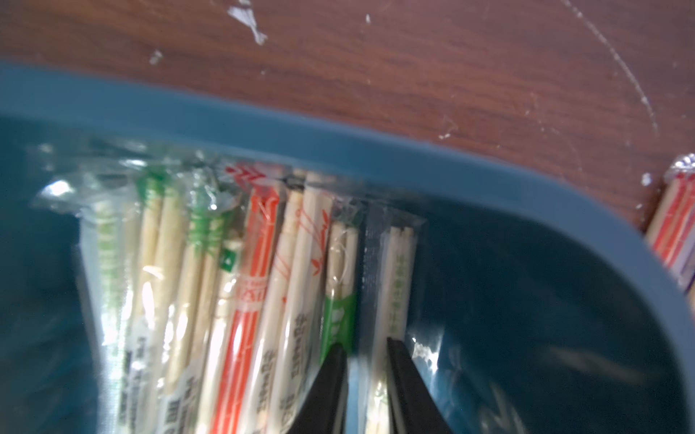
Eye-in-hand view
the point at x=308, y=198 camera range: 8.7 centimetres
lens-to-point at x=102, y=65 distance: 9.7 centimetres
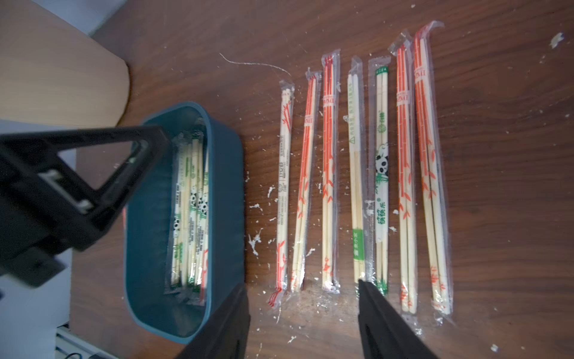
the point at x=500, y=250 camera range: 15.6 centimetres
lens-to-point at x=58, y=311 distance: 51.0 centimetres
